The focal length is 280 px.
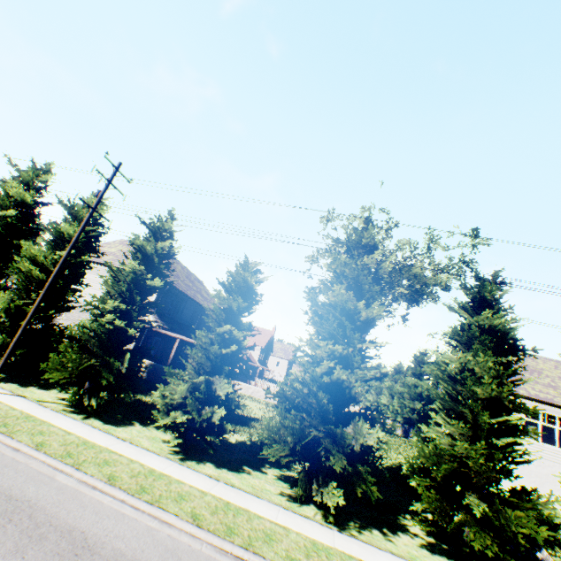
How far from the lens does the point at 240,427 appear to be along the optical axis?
652 inches

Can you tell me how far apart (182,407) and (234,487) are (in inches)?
145

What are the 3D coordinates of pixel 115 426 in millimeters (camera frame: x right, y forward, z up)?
(-7222, 12393, -6383)

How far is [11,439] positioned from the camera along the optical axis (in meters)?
8.38

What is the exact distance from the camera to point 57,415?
1134 centimetres

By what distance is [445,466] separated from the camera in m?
9.35

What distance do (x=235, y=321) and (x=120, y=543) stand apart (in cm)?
828

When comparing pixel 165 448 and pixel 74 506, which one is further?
pixel 165 448

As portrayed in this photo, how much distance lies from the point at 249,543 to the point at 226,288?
367 inches

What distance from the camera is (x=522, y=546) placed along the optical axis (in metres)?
10.4

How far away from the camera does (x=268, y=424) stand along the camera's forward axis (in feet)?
39.9

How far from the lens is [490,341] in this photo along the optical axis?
1124cm

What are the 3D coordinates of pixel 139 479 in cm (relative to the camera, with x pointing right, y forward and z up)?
(-417, 836, -588)

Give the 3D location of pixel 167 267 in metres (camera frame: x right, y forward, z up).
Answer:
(-6.56, 16.46, 0.72)

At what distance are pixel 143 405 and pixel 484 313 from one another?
17796 mm

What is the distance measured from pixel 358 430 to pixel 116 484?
7.49 m

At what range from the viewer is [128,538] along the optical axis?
6036 mm

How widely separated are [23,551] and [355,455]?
29.2 feet

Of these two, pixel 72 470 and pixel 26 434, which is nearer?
pixel 72 470

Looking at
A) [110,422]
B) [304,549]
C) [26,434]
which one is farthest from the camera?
[110,422]

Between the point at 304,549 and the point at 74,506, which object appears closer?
the point at 74,506

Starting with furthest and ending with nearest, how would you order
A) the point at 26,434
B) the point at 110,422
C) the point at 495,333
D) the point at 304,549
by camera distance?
1. the point at 110,422
2. the point at 495,333
3. the point at 26,434
4. the point at 304,549

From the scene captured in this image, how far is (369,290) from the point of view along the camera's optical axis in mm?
12341
